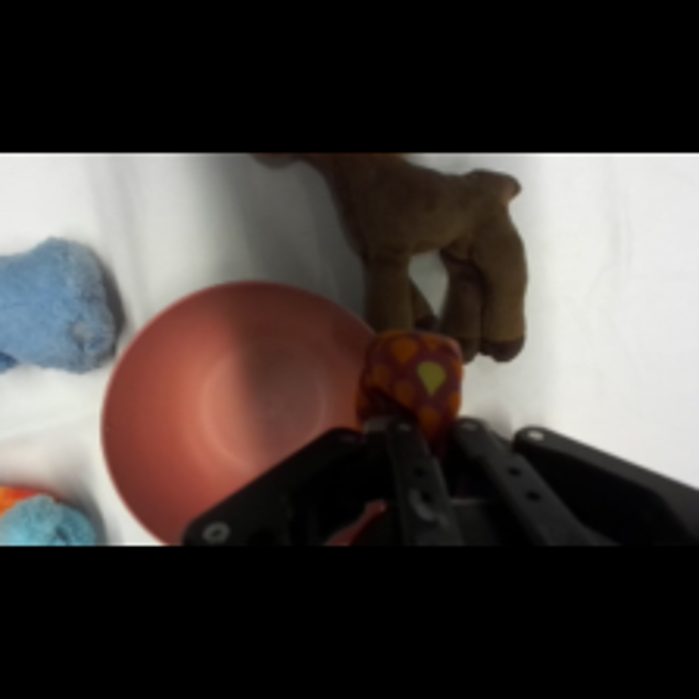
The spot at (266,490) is 0.186 m above the table.
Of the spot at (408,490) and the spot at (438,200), the spot at (408,490) is higher.
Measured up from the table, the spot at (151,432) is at 0.030 m.
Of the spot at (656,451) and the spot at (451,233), the spot at (656,451) is lower.
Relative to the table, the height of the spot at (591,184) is 0.000 m.
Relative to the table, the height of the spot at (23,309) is 0.049 m.
